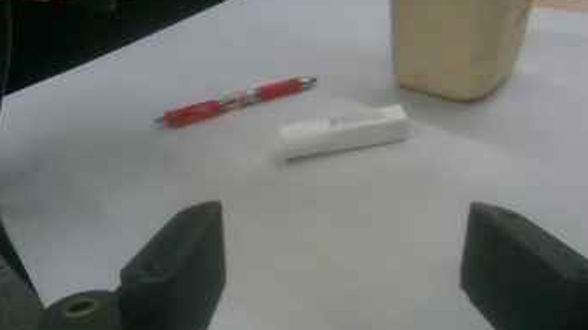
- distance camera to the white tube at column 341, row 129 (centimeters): 25.8
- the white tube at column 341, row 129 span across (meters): 0.023
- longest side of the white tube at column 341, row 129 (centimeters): 8.7
